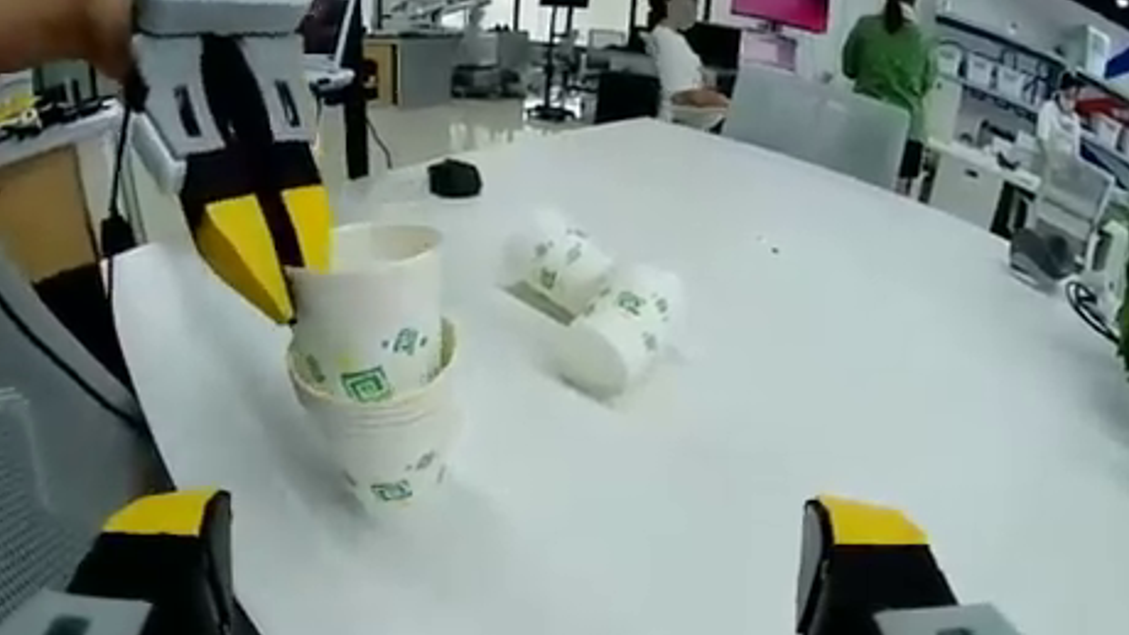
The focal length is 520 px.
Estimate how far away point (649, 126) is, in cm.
117.8
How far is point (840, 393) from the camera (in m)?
0.33
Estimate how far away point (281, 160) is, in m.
0.18
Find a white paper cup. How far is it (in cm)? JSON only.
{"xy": [366, 332], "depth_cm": 16.8}
